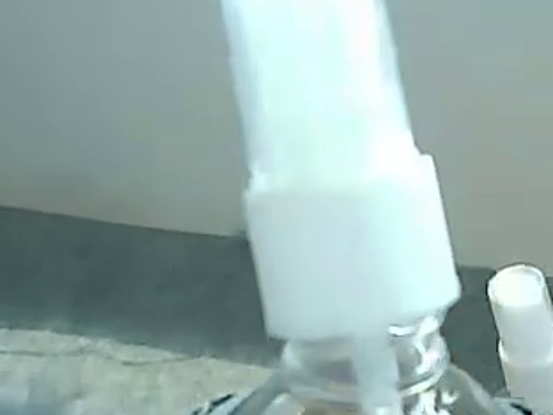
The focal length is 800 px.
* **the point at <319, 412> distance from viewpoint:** 4 inches
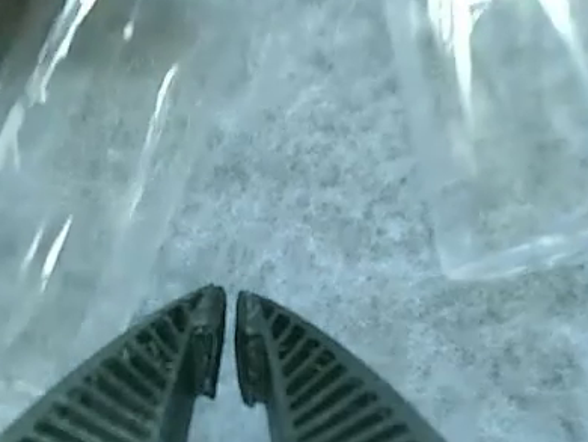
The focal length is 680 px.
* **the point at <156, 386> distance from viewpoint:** 4 inches
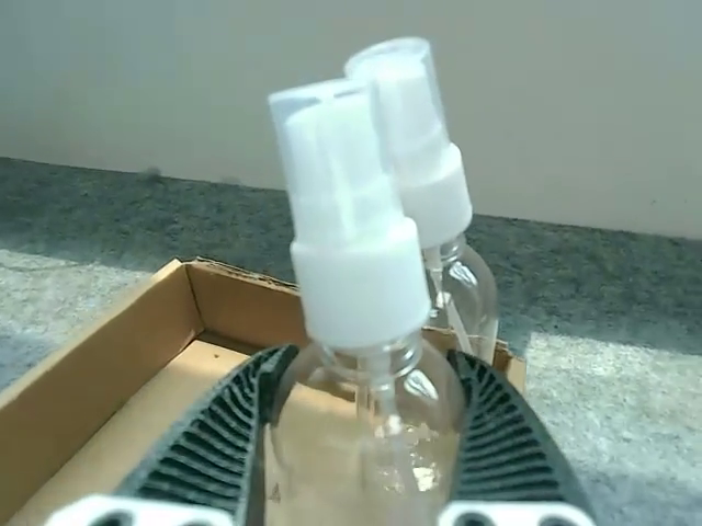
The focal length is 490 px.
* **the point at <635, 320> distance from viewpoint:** 10 inches
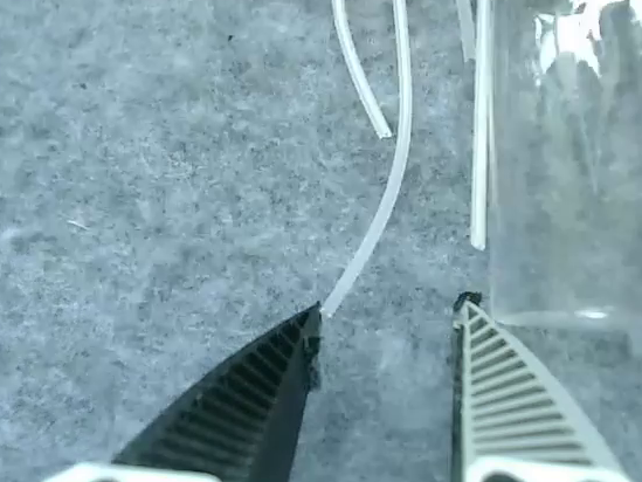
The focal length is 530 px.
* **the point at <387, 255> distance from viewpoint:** 5 inches
